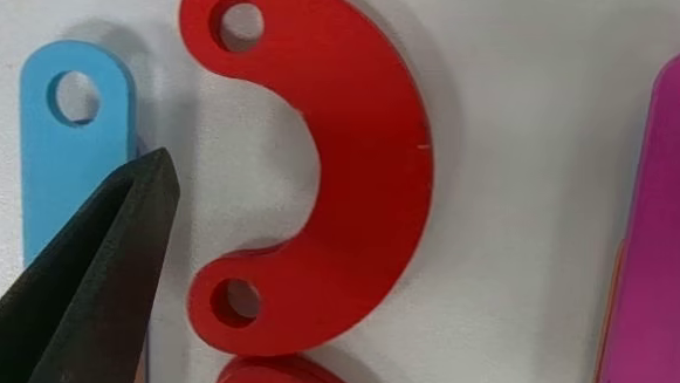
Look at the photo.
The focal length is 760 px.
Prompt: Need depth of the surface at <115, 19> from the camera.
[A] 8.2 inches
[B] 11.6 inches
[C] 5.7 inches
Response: C

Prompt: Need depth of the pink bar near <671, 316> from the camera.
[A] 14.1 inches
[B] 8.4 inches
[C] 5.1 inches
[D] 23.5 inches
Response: C

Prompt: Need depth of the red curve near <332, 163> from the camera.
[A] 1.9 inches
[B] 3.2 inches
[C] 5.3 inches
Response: C

